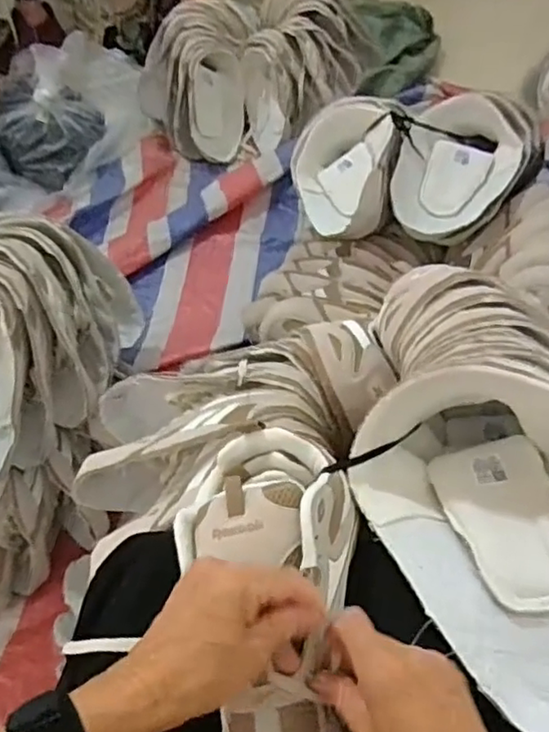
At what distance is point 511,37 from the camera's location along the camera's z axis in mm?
1466

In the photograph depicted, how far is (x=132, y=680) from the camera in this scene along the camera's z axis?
0.29m

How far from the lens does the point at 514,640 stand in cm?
40.5

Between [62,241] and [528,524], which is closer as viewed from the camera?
[528,524]

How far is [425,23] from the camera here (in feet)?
5.00

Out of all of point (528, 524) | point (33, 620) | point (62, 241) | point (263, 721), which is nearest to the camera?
point (263, 721)

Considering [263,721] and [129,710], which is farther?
[263,721]

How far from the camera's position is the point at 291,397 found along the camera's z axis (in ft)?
2.02

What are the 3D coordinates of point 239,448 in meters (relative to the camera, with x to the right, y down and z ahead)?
(-0.025, 0.060, 0.457)

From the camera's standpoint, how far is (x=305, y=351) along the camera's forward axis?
2.105 feet

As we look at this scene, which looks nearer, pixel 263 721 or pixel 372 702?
pixel 372 702

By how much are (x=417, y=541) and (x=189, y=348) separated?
0.64 meters

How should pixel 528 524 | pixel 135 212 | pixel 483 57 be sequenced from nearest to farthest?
pixel 528 524
pixel 135 212
pixel 483 57

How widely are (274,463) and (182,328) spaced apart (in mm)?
634

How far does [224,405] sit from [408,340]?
0.619ft

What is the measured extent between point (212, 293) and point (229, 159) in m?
0.34

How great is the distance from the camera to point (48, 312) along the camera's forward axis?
740 mm

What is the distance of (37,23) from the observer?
1.49 meters

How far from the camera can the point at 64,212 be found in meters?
1.22

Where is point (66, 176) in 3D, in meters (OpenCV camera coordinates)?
(-0.400, -0.363, 1.270)

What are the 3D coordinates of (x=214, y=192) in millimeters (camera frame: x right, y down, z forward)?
(-107, -307, 1168)

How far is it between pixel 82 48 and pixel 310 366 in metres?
1.28

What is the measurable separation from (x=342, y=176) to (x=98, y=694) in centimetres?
86.0
